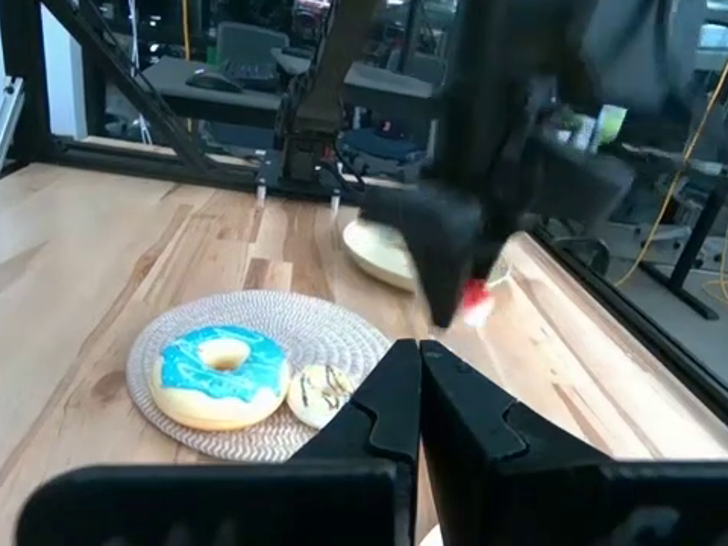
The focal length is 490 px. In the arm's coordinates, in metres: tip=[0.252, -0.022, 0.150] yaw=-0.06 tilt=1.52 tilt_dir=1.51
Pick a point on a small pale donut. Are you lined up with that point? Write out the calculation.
Small pale donut: pixel (322, 385)
Going straight down, the gripper lands: below the picture
Error right in the picture ≈ -0.023 m
Error up in the picture ≈ 0.189 m
Picture right, in the arm's axes = (cos(yaw), sin(yaw)) = (cos(-0.06), sin(-0.06)) = (0.998, -0.060)
Picture up, in the arm's axes = (-sin(yaw), cos(yaw)) = (0.060, 0.998)
Move = error right × picture right + error up × picture up = -0.023 × (0.998, -0.060) + 0.189 × (0.060, 0.998) = (-0.012, 0.190) m
New position = tip + move = (0.252, -0.022) + (-0.012, 0.190) = (0.240, 0.168) m
Distance to move = √((-0.012)² + 0.190²) = 0.190 m
Lined up (within 0.02 m)? 0.190 ≥ 0.02, so no
